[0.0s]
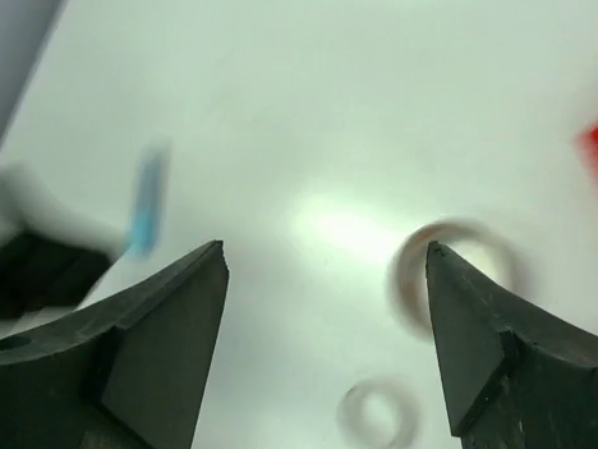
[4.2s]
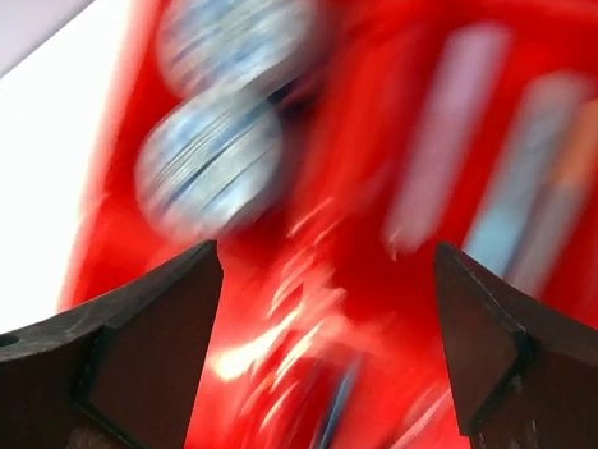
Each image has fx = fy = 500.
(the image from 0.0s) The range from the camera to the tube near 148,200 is 52.9 centimetres.
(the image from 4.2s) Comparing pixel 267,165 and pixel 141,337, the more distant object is pixel 267,165.
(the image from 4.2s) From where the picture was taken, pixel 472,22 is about 22.7 centimetres away.
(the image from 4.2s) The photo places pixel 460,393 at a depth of 11.4 centimetres.
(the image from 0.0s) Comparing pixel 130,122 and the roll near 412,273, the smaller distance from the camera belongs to the roll near 412,273.
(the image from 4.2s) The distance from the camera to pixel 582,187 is 22.8 centimetres.
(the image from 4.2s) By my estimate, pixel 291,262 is 21.6 centimetres from the camera.
